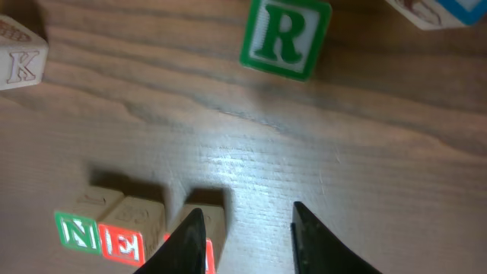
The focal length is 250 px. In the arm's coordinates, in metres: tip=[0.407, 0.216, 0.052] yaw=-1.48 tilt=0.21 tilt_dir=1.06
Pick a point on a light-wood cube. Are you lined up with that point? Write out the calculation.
Light-wood cube: at (24, 48)
Where the gripper would land: (258, 163)
Offset right in the image ≈ -0.127 m
Offset up in the image ≈ 0.067 m
Image right, in the arm's axes = (cos(yaw), sin(yaw)) = (cos(-1.48), sin(-1.48)) = (0.091, -0.996)
Image up, in the arm's axes = (-sin(yaw), cos(yaw)) = (0.996, 0.091)
Move = offset right × image right + offset up × image up = -0.127 × (0.091, -0.996) + 0.067 × (0.996, 0.091) = (0.055, 0.133) m
New position = tip + move = (0.407, 0.216) + (0.055, 0.133) = (0.462, 0.349) m
Distance to move = √(0.055² + 0.133²) = 0.144 m
Lined up (within 0.02 m)? 0.144 ≥ 0.02, so no
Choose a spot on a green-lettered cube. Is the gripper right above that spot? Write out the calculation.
Green-lettered cube: at (288, 22)
Where the gripper would land: (258, 163)
Offset right in the image ≈ 0.014 m
Offset up in the image ≈ 0.075 m
Image right, in the arm's axes = (cos(yaw), sin(yaw)) = (cos(-1.48), sin(-1.48)) = (0.091, -0.996)
Image up, in the arm's axes = (-sin(yaw), cos(yaw)) = (0.996, 0.091)
Move = offset right × image right + offset up × image up = 0.014 × (0.091, -0.996) + 0.075 × (0.996, 0.091) = (0.076, -0.007) m
New position = tip + move = (0.407, 0.216) + (0.076, -0.007) = (0.483, 0.209) m
Distance to move = √(0.076² + (-0.007)²) = 0.076 m
Lined up (within 0.02 m)? 0.076 ≥ 0.02, so no
